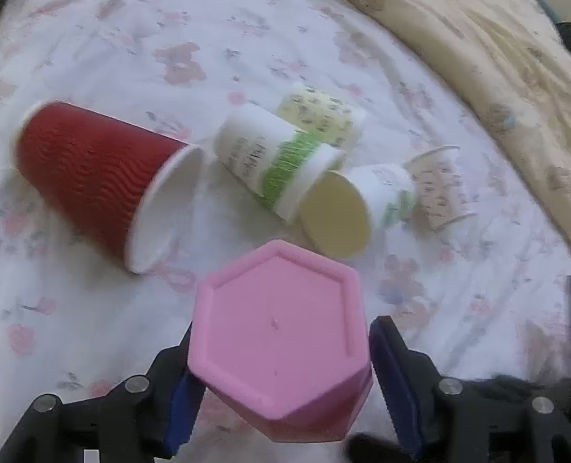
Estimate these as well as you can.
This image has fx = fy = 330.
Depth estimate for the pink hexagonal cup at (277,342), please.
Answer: I'd estimate 88 mm.
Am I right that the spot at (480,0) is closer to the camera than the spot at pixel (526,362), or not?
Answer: no
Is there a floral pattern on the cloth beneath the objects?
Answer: Yes, it has a floral pattern.
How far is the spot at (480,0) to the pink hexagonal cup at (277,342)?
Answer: Somewhere around 932 mm.
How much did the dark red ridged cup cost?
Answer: The photo can't show what it cost.
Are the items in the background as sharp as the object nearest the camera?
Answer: No, the background items look softer and blurrier than the nearest object.
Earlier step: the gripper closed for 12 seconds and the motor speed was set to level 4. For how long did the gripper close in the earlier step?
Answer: 12 seconds
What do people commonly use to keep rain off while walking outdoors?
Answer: An umbrella
